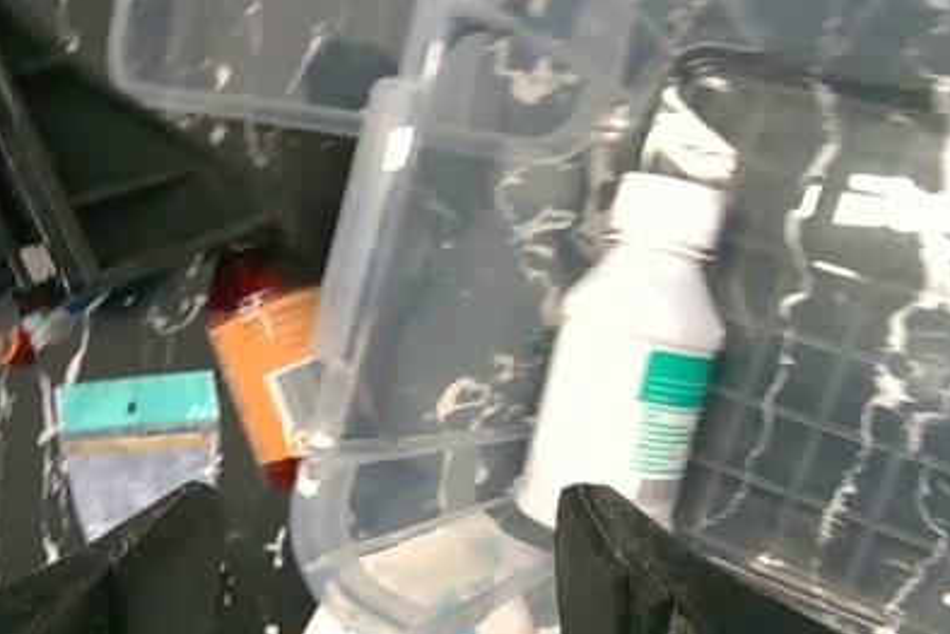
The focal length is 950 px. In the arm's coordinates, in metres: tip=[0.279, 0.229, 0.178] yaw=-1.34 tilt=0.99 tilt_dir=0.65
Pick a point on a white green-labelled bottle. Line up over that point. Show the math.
White green-labelled bottle: pixel (630, 372)
Going straight down, the gripper lands at: (638, 450)
Error right in the image ≈ -0.001 m
Error up in the image ≈ 0.021 m
Image right, in the arm's axes = (cos(yaw), sin(yaw)) = (cos(-1.34), sin(-1.34)) = (0.229, -0.973)
Image up, in the arm's axes = (-sin(yaw), cos(yaw)) = (0.973, 0.229)
Move = error right · image right + error up · image up = -0.001 · (0.229, -0.973) + 0.021 · (0.973, 0.229) = (0.020, 0.006) m
New position = tip + move = (0.279, 0.229) + (0.020, 0.006) = (0.299, 0.235) m
Length of the move = √(0.020² + 0.006²) = 0.021 m
Lined up to begin with (within 0.02 m)? 0.021 ≥ 0.02, so no
